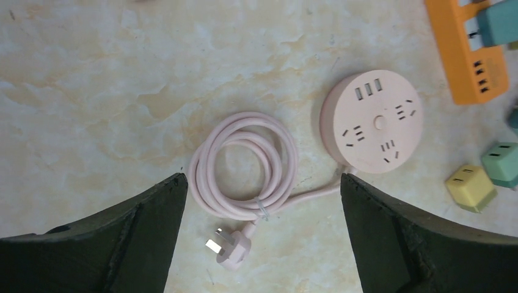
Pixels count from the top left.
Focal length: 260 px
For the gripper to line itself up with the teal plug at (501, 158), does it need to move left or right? right
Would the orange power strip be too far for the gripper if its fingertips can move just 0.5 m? no
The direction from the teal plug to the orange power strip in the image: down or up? up
